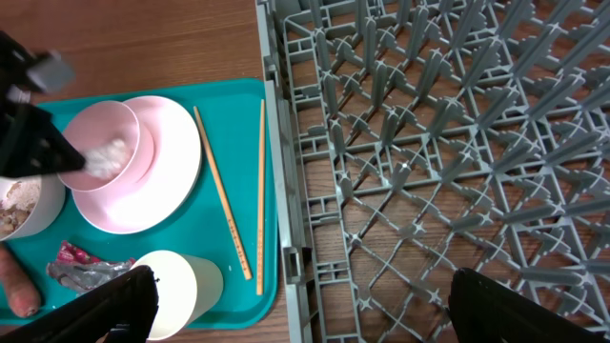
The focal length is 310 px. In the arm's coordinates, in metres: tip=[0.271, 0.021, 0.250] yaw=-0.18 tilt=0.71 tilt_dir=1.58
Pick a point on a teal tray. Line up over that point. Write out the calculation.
Teal tray: at (192, 233)
Spot straight below the gripper: (339, 262)
Offset right in the picture: about -0.180 m
Offset up in the picture: about 0.031 m
Picture right, in the arm's axes = (cos(yaw), sin(yaw)) = (cos(-0.18), sin(-0.18)) = (0.984, -0.179)
Picture up, in the arm's axes = (-sin(yaw), cos(yaw)) = (0.179, 0.984)
Move = offset right * picture right + offset up * picture up = -0.180 * (0.984, -0.179) + 0.031 * (0.179, 0.984) = (-0.172, 0.063) m
Goal = tip + move = (0.271, 0.021) + (-0.172, 0.063) = (0.099, 0.084) m
Distance to move = sqrt((-0.172)^2 + 0.063^2) = 0.183 m
Lined up before moving (within 0.02 m)? 0.183 >= 0.02, so no
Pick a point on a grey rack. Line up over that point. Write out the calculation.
Grey rack: at (511, 133)
Spot straight below the gripper: (339, 262)
Offset right in the picture: about 0.181 m
Offset up in the picture: about 0.128 m
Picture right, in the arm's axes = (cos(yaw), sin(yaw)) = (cos(-0.18), sin(-0.18)) = (0.984, -0.179)
Picture up, in the arm's axes = (-sin(yaw), cos(yaw)) = (0.179, 0.984)
Move = offset right * picture right + offset up * picture up = 0.181 * (0.984, -0.179) + 0.128 * (0.179, 0.984) = (0.201, 0.094) m
Goal = tip + move = (0.271, 0.021) + (0.201, 0.094) = (0.472, 0.115) m
Distance to move = sqrt(0.201^2 + 0.094^2) = 0.222 m
Lined up before moving (within 0.02 m)? 0.222 >= 0.02, so no
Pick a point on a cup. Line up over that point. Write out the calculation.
Cup: at (187, 275)
Spot straight below the gripper: (339, 262)
Offset right in the picture: about -0.132 m
Offset up in the picture: about -0.012 m
Picture right, in the arm's axes = (cos(yaw), sin(yaw)) = (cos(-0.18), sin(-0.18)) = (0.984, -0.179)
Picture up, in the arm's axes = (-sin(yaw), cos(yaw)) = (0.179, 0.984)
Move = offset right * picture right + offset up * picture up = -0.132 * (0.984, -0.179) + (-0.012) * (0.179, 0.984) = (-0.132, 0.012) m
Goal = tip + move = (0.271, 0.021) + (-0.132, 0.012) = (0.139, 0.033) m
Distance to move = sqrt((-0.132)^2 + 0.012^2) = 0.133 m
Lined up before moving (within 0.02 m)? 0.133 >= 0.02, so no
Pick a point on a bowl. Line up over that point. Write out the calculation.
Bowl: at (107, 122)
Spot straight below the gripper: (339, 262)
Offset right in the picture: about -0.300 m
Offset up in the picture: about 0.174 m
Picture right, in the arm's axes = (cos(yaw), sin(yaw)) = (cos(-0.18), sin(-0.18)) = (0.984, -0.179)
Picture up, in the arm's axes = (-sin(yaw), cos(yaw)) = (0.179, 0.984)
Move = offset right * picture right + offset up * picture up = -0.300 * (0.984, -0.179) + 0.174 * (0.179, 0.984) = (-0.264, 0.225) m
Goal = tip + move = (0.271, 0.021) + (-0.264, 0.225) = (0.007, 0.246) m
Distance to move = sqrt((-0.264)^2 + 0.225^2) = 0.347 m
Lined up before moving (within 0.02 m)? 0.347 >= 0.02, so no
